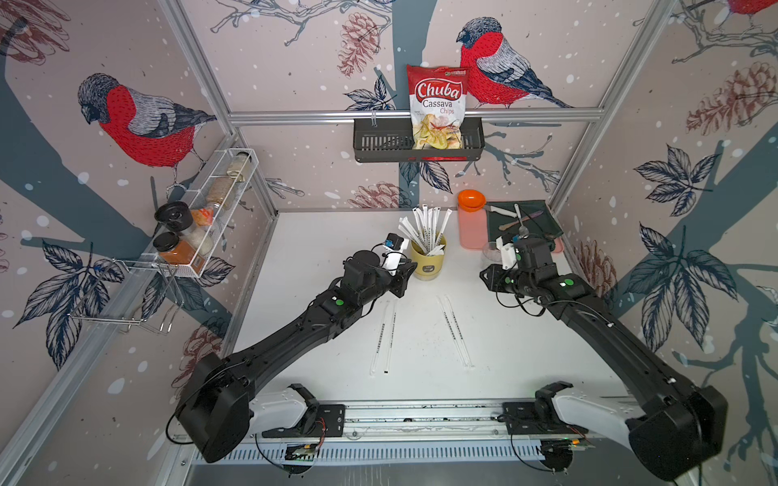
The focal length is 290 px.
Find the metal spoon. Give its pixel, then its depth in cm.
(524, 232), 114.6 cm
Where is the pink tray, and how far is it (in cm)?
(473, 227), 116.4 cm
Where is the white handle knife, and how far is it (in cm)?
(492, 208), 121.7 cm
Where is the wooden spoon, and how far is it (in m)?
(502, 228), 1.152 m
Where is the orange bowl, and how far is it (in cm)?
(469, 200), 121.4 cm
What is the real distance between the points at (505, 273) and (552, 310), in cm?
15.6
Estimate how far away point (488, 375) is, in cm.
83.4
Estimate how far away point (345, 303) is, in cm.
58.8
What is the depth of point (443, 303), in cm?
95.9
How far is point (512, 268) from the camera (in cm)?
69.6
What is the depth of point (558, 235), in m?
1.11
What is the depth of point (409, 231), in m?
0.91
